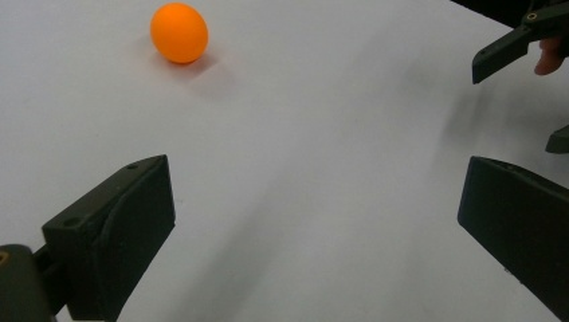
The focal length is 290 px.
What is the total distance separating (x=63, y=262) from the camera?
58 mm

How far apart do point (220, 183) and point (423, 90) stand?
19.9cm

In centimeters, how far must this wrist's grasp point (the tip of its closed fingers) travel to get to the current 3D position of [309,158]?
8.5

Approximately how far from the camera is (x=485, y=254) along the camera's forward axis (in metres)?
0.18

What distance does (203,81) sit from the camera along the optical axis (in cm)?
21.7

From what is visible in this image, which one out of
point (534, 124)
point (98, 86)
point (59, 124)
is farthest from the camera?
point (534, 124)

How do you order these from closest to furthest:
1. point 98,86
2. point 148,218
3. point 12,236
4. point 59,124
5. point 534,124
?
point 148,218 → point 12,236 → point 59,124 → point 98,86 → point 534,124

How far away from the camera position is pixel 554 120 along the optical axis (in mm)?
270

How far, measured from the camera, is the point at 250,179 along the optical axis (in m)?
0.18

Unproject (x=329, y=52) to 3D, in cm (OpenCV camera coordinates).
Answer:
(4.1, -9.9, 26.5)

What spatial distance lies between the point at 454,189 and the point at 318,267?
0.387 feet

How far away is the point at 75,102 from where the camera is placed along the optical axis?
0.19m

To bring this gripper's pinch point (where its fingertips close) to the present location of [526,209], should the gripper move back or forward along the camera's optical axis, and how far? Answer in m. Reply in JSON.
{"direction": "back", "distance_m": 0.038}

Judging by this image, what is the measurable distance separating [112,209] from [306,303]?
0.11 metres

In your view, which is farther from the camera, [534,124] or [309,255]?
[534,124]

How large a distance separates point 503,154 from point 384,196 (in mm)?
123

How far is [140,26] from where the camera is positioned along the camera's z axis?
237mm

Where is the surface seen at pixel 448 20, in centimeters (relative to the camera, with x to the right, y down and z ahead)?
(19.0, -16.3, 33.5)

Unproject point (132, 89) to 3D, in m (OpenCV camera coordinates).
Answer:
(-0.106, -0.050, 0.201)

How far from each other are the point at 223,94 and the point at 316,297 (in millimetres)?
148

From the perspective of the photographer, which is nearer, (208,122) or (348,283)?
(348,283)

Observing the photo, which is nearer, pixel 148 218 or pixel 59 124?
pixel 148 218

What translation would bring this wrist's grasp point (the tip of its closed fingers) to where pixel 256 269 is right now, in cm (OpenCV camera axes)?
(-2.4, 5.4, 4.0)

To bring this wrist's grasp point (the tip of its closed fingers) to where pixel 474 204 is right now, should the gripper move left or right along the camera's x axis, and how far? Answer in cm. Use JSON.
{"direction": "right", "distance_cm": 4.8}

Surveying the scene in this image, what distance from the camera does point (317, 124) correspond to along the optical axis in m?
0.21

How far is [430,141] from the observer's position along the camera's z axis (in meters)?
0.23

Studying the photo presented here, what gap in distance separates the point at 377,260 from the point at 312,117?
10.8cm
